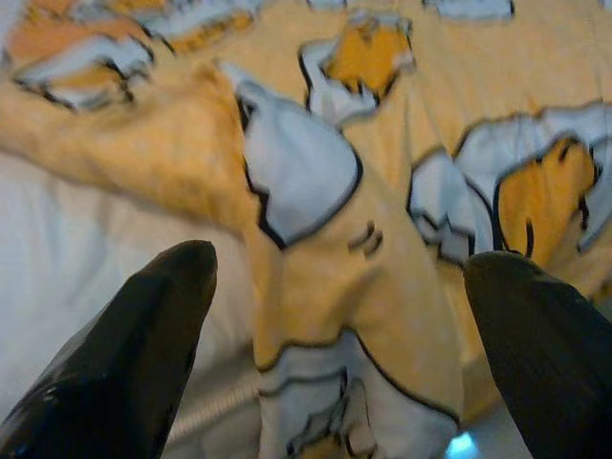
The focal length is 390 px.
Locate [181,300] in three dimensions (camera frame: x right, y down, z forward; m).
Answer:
(-0.026, 0.015, 0.078)

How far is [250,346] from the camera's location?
0.27m

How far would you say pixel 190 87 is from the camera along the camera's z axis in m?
0.29

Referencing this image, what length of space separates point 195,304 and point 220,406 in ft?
0.76

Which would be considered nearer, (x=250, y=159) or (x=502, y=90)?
(x=250, y=159)

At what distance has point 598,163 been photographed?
369 mm

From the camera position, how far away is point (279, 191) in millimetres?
238

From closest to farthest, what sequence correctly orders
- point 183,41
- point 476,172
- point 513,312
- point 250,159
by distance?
point 513,312, point 250,159, point 476,172, point 183,41

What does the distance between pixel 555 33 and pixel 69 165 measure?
0.56m

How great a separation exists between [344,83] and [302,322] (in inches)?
9.11

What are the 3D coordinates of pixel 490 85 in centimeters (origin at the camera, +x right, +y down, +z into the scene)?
(18.6, -14.7, 39.4)

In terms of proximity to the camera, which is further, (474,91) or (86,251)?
(474,91)

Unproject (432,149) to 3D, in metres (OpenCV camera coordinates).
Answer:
(0.105, -0.067, 0.329)

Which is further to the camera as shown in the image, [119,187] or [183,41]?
[183,41]

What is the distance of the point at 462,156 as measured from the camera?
0.34 m

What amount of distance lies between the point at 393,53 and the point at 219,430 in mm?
389

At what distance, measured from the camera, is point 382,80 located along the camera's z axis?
36.7 cm

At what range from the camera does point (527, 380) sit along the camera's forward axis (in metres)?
0.07

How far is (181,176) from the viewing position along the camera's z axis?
0.26 meters

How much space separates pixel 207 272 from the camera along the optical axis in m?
0.10

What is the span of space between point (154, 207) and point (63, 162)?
0.245 feet

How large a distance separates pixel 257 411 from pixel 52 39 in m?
0.49

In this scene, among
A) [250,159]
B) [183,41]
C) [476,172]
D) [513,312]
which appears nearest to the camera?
[513,312]
